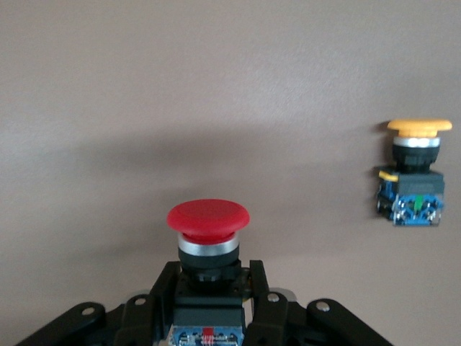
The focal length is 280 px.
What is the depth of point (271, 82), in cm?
21.5
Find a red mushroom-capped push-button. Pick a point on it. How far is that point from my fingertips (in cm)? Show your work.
Where the fingertips would meet: at (213, 275), depth: about 16.4 cm
Red mushroom-capped push-button: at (205, 221), depth: about 12.3 cm
Forward = object depth - fingertip depth = 12.3 - 16.4 = -4.1 cm
Right of the fingertips: about -0.1 cm
Down from the fingertips: about -3.9 cm
Total distance = sqrt(forward^2 + right^2 + down^2) = sqrt((-4.1)^2 + (-0.1)^2 + (-3.9)^2) = 5.7 cm
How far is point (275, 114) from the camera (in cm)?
22.0
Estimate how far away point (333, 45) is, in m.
0.209
